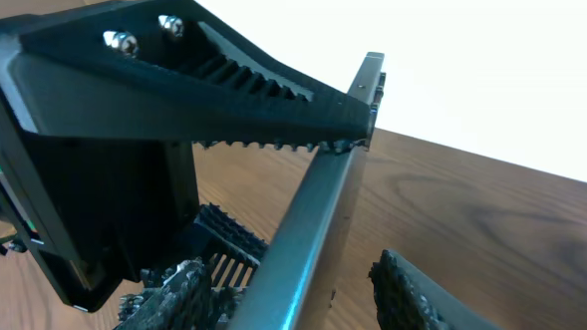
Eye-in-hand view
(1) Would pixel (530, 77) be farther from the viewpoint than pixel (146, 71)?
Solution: Yes.
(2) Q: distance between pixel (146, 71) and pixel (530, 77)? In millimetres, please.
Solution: Looks like 421 mm.
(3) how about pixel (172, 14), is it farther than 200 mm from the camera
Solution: No.
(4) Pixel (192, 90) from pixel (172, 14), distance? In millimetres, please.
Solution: approx 38 mm
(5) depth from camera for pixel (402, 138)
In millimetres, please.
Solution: Maybe 552 mm.
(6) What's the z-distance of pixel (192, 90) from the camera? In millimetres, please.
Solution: The camera is 67 mm from pixel (192, 90).
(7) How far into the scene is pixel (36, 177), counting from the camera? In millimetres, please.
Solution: Maybe 76 mm.
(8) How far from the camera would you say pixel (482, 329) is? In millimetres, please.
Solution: Roughly 61 mm.
